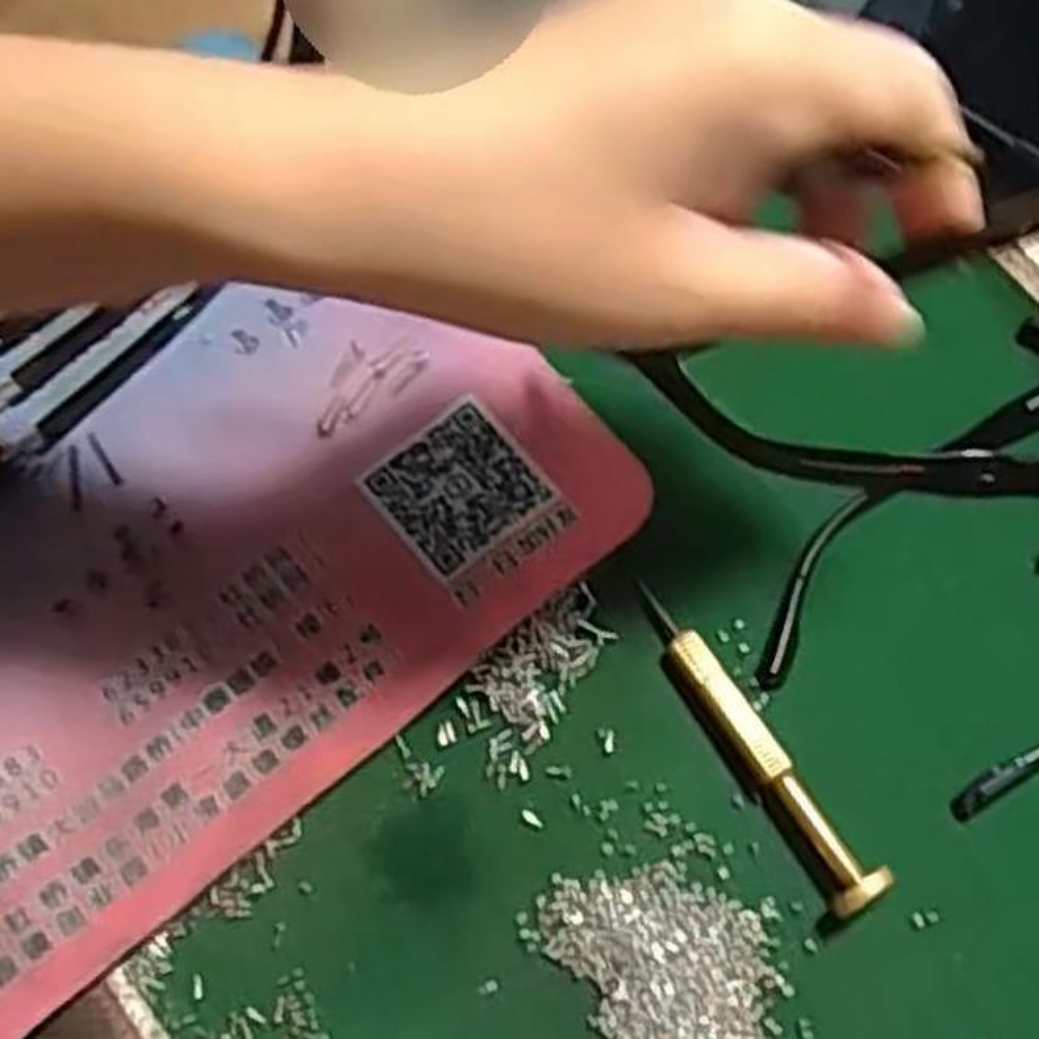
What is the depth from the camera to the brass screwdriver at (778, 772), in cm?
29.2
